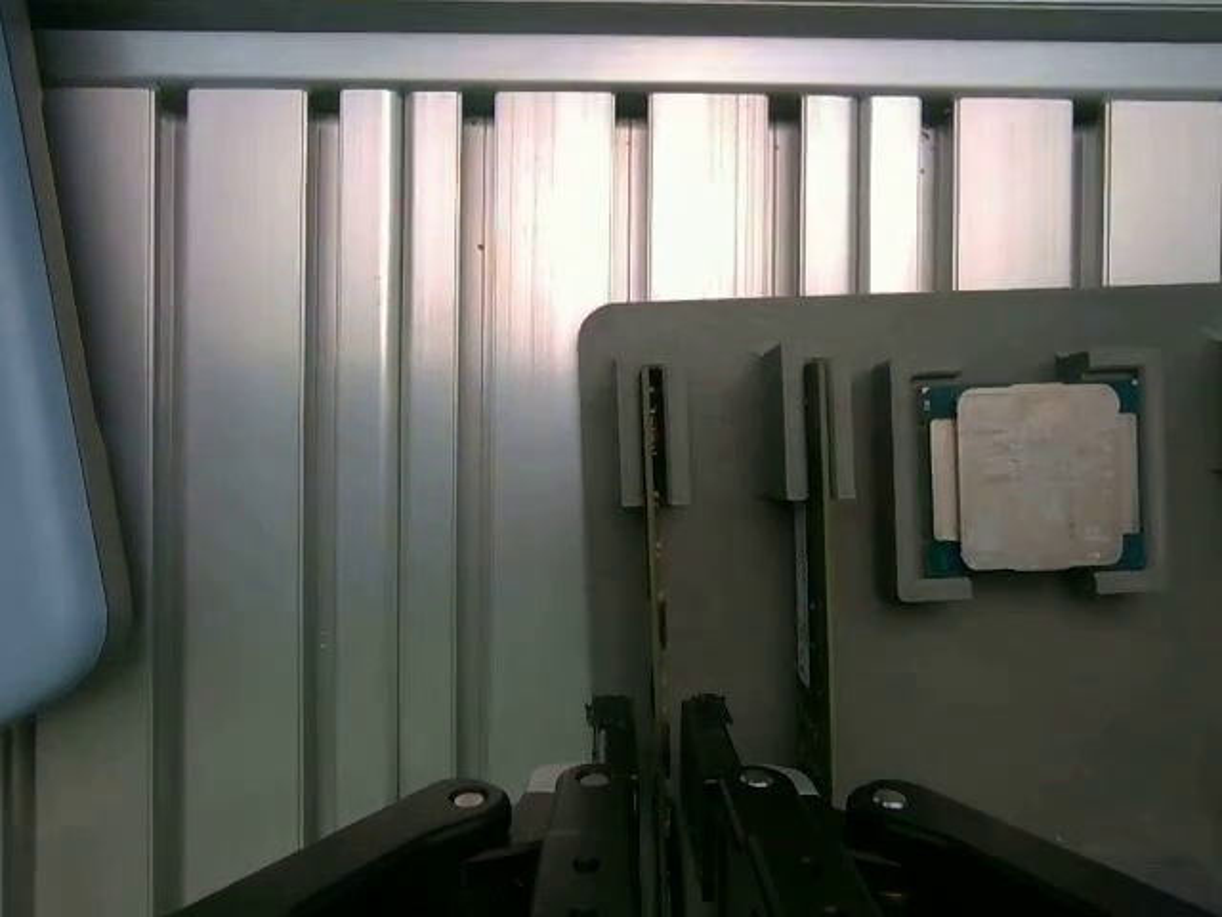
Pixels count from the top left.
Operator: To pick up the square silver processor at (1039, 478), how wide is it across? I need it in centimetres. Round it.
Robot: The real width of the square silver processor at (1039, 478) is roughly 4 centimetres.
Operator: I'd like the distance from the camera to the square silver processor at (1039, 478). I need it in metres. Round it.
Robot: The camera is separated from the square silver processor at (1039, 478) by 0.17 metres.
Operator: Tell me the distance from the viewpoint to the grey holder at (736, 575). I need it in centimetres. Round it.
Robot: In this image, the depth of the grey holder at (736, 575) is roughly 19 centimetres.
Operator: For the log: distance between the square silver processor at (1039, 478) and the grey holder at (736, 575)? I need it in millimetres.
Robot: The grey holder at (736, 575) lies at a distance from the square silver processor at (1039, 478) of about 74 millimetres.
